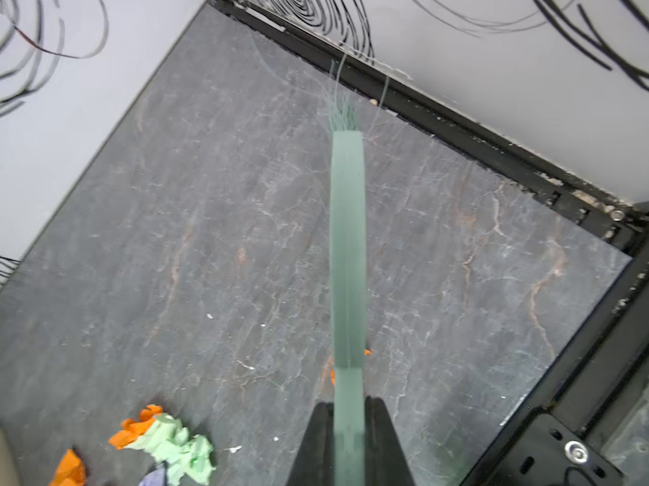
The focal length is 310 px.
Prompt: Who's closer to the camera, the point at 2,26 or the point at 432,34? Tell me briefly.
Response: It's the point at 432,34.

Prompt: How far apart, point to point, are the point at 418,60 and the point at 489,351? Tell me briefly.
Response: Best guess: 311 mm.

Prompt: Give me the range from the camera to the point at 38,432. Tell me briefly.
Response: The point at 38,432 sits about 487 mm away.

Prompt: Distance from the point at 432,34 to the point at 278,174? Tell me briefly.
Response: Just about 235 mm.

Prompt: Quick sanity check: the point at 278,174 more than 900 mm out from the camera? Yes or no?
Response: no

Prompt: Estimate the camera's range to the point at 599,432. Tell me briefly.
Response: Roughly 226 mm.

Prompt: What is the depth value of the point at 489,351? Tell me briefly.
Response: About 281 mm from the camera.

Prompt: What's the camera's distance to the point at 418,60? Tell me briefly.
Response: 351 mm.

